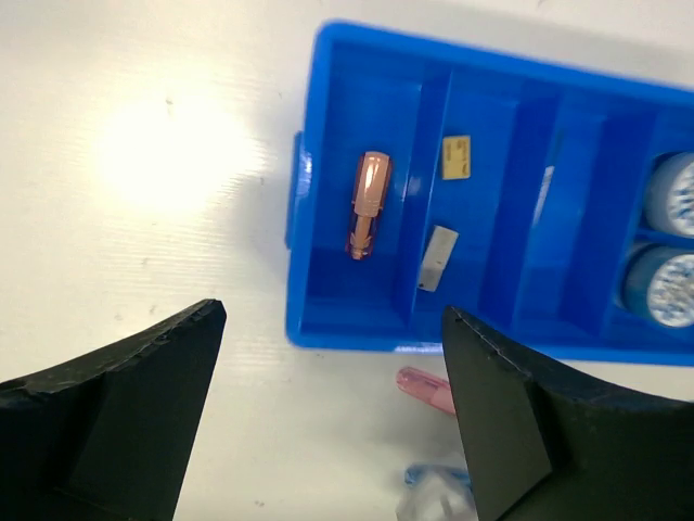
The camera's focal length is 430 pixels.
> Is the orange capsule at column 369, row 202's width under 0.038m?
Yes.
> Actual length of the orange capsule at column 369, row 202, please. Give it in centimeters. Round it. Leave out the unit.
8
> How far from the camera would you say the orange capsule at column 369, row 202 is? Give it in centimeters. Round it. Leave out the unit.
33
